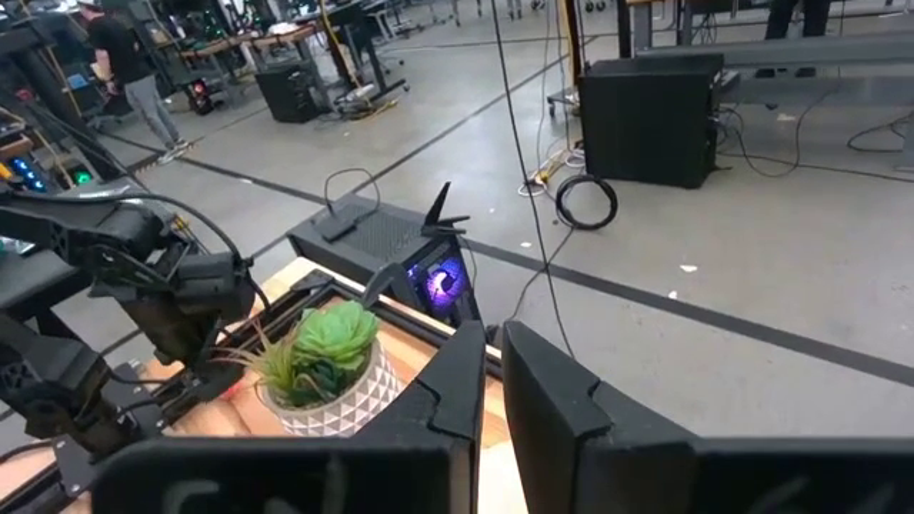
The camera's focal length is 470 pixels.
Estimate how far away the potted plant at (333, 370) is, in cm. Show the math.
Physical size ≈ 12.9 cm
Edges: (261, 397), (383, 352)
Size in pixels = √((383 − 261)² + (397 − 352)²) = 130 px
Depth = focal length × physical size / size in pixels = 470 × 12.9 / 130 = 46.6 cm
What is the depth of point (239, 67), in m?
5.803
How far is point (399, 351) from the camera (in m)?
0.672
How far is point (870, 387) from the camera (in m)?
1.302
